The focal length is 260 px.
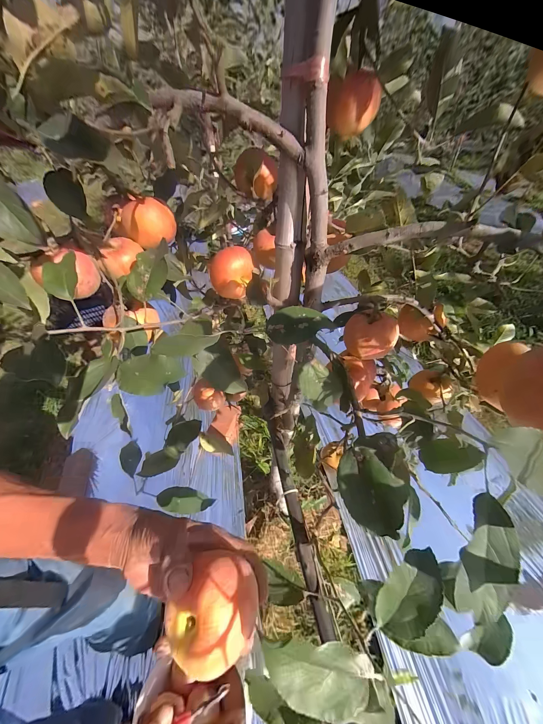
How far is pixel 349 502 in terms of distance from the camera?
0.807 ft

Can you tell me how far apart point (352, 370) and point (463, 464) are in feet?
0.69

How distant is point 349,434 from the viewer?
12.97 inches

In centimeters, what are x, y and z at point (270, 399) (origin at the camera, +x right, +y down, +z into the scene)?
(-0.3, 8.7, 59.8)

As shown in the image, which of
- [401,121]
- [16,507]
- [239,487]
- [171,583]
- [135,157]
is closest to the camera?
[171,583]

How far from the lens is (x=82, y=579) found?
1.607 feet

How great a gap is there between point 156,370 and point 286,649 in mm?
269

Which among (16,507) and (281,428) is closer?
(16,507)

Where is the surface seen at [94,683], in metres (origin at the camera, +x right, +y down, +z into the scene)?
(-0.542, 0.985, 0.785)

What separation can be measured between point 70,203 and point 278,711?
535 mm

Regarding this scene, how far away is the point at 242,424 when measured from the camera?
1.28 metres

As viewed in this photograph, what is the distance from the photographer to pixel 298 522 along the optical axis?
45.3cm

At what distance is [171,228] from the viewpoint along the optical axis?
0.45 m

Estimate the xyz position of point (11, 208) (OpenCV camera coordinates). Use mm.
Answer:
(-274, -161, 270)

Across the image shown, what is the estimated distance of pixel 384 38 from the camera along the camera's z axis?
34.1cm

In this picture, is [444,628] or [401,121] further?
[401,121]

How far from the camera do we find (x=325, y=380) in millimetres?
318

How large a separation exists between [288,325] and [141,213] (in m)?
0.33

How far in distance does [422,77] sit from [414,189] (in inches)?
11.26

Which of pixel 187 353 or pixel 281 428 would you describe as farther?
pixel 281 428

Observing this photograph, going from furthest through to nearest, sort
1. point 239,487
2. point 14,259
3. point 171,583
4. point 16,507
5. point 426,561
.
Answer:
point 239,487
point 14,259
point 16,507
point 426,561
point 171,583

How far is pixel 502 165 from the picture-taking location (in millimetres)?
259

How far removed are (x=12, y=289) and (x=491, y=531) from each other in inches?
21.23
